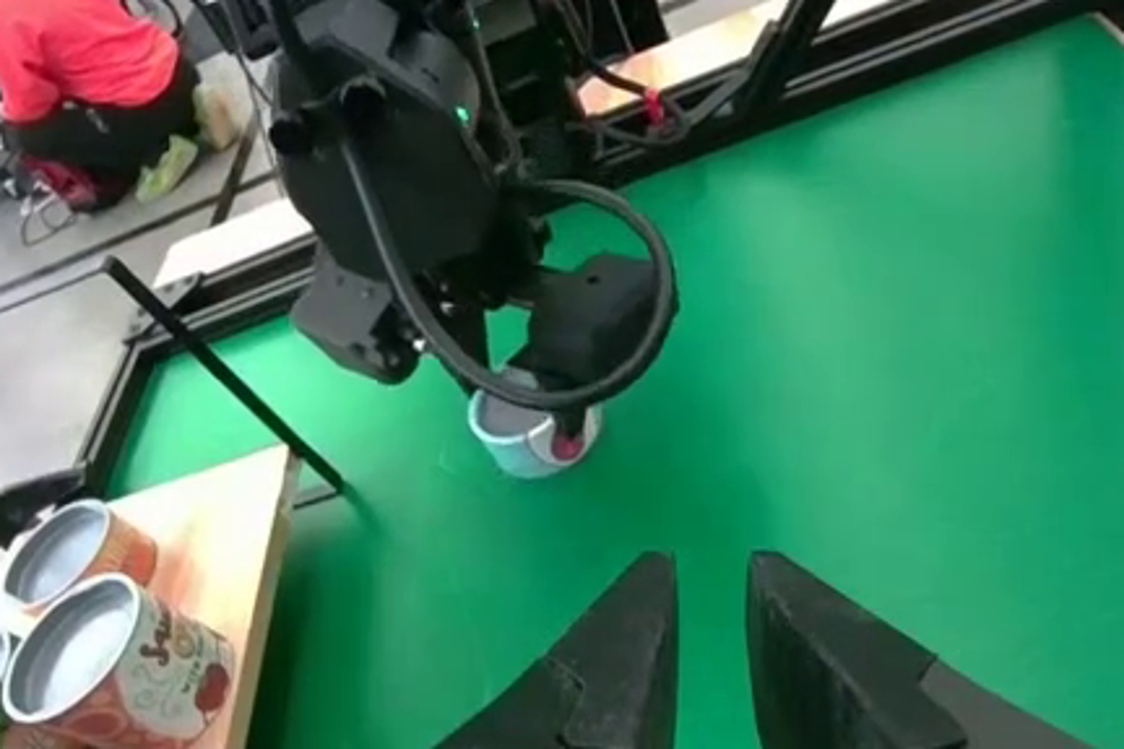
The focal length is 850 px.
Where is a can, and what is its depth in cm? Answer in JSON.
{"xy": [120, 669], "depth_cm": 32.5}
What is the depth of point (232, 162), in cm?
302.6
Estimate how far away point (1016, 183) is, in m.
0.456
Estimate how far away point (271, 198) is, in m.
2.723
